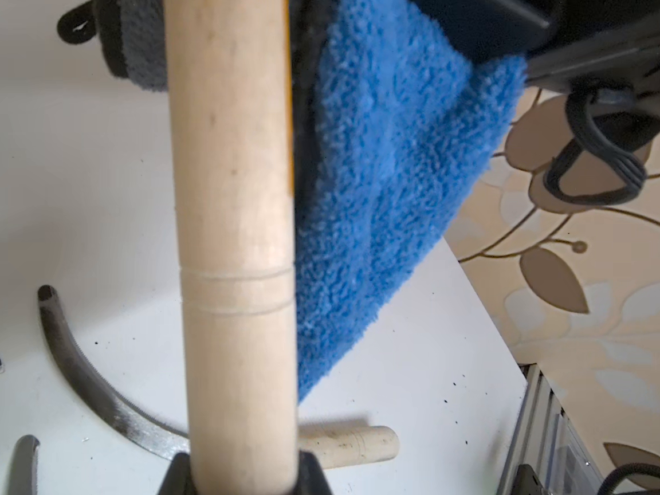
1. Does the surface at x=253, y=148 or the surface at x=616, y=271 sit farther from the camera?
surface at x=616, y=271
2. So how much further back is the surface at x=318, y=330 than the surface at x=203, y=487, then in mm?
26
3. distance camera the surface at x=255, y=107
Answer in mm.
65
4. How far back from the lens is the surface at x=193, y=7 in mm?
61
